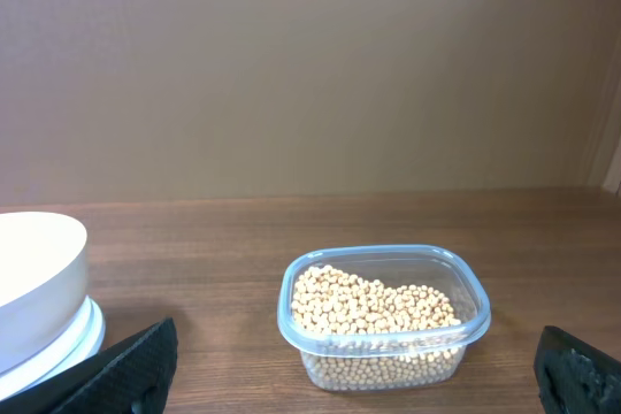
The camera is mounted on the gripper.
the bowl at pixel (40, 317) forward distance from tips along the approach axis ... 12.8 cm
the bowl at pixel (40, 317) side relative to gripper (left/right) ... Left
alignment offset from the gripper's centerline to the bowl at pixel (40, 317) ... Left by 22.1 cm; down by 10.7 cm
